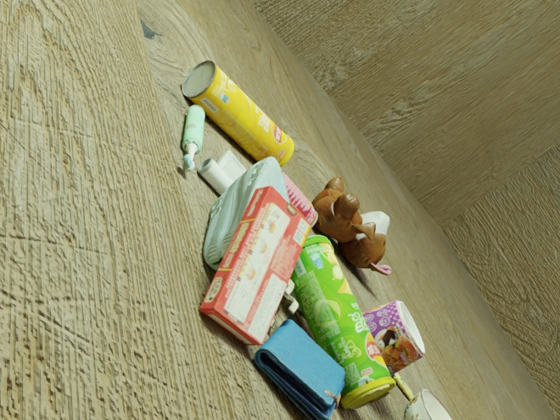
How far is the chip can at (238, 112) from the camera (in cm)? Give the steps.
Edge pixels: (190, 71), (286, 164)
Real span parallel to the image plane ≈ 21.9 cm
Span in the image = √((286 - 190)² + (164 - 71)²) = 134 px
Focal length ≈ 780 px
Distance from the camera = focal length × real span / span in the image = 780 × 21.9 / 134 = 127.5 cm
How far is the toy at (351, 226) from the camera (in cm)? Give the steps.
Edge pixels: (312, 206), (391, 269)
Real span parallel to the image plane ≈ 18.9 cm
Span in the image = √((391 - 312)² + (269 - 206)²) = 101 px
Distance from the camera = focal length × real span / span in the image = 780 × 18.9 / 101 = 146.0 cm
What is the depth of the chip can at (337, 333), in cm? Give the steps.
Edge pixels: (304, 240), (377, 399)
Real span parallel to the image plane ≈ 21.8 cm
Span in the image = √((377 - 304)² + (399 - 240)²) = 175 px
Distance from the camera = focal length × real span / span in the image = 780 × 21.8 / 175 = 97.2 cm
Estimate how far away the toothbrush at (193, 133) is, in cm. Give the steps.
Edge pixels: (196, 104), (189, 171)
Real span parallel to the image plane ≈ 9.2 cm
Span in the image = √((196 - 189)² + (171 - 104)²) = 67 px
Distance from the camera = focal length × real span / span in the image = 780 × 9.2 / 67 = 107.1 cm
